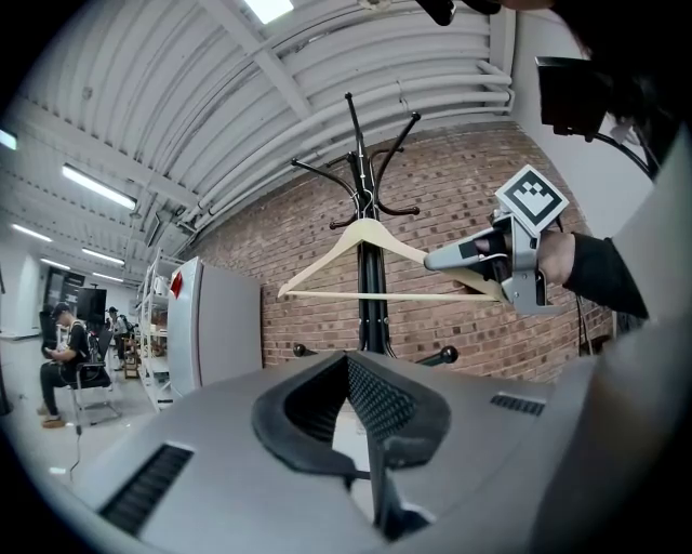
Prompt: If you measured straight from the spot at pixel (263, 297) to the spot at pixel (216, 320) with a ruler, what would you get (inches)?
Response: 18.0

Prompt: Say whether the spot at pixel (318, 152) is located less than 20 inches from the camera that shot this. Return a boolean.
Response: false

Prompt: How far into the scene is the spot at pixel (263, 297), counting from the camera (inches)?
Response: 49.4

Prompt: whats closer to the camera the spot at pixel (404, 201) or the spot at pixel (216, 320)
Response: spot at pixel (216, 320)

